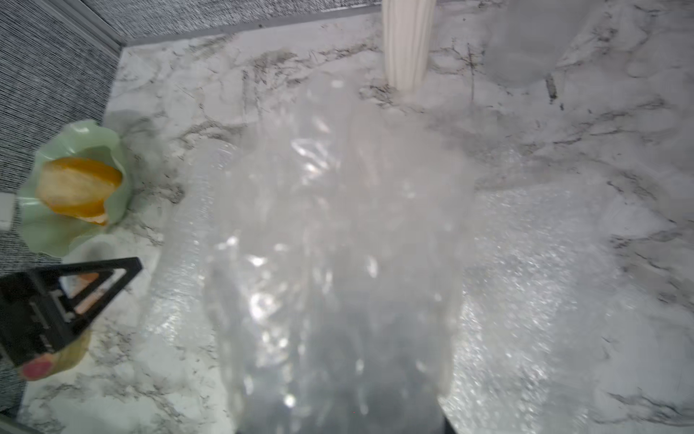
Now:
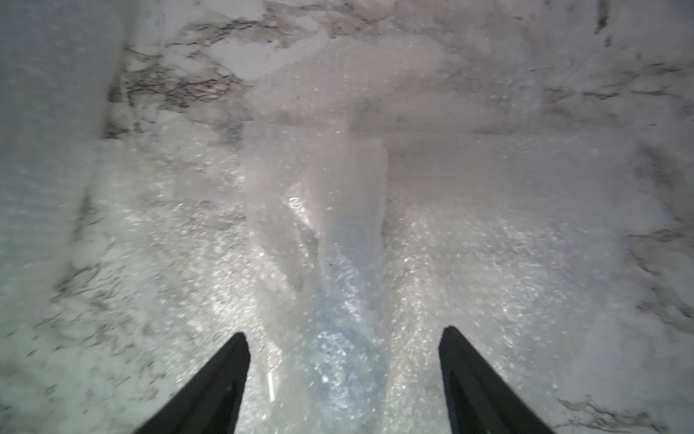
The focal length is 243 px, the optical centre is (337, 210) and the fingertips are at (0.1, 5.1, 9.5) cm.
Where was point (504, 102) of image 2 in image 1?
[493, 159]
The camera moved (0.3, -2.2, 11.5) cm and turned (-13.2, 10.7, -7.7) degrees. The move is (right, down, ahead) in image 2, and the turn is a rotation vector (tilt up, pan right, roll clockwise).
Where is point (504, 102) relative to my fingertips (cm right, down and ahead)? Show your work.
Match in image 1: (493, 159)
Lens distortion: small
With the camera's turn undone = (493, 159) rotated by (13.2, -10.7, 7.7) degrees = (451, 123)
Parallax in x = 451 - 504 = -53 px
Pixels from centre = 451 - 337 = 114 px
Depth = (focal length * move right - pixels from centre * move ahead) / parallax = (243 * 0.3 - 114 * 11.5) / (-53) = (72.9 - 1311) / (-53) = -1238.1 / (-53) = 23.4 cm
Right of the camera: about 16.1 cm
Down from the camera: about -9.7 cm
Offset = (right, down, depth) - fingertips = (16.1, -9.7, 23.4) - (0.1, 5.1, 9.5) = (16.0, -14.8, 13.9) cm
Between the fingers? no
